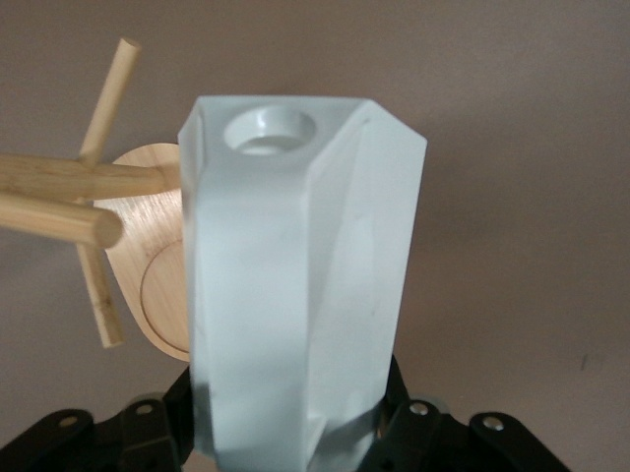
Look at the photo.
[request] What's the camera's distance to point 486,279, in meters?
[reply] about 0.401 meters
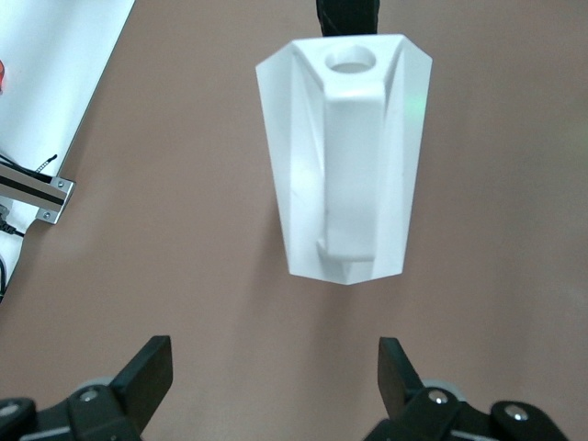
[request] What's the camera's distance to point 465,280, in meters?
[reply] about 0.587 meters
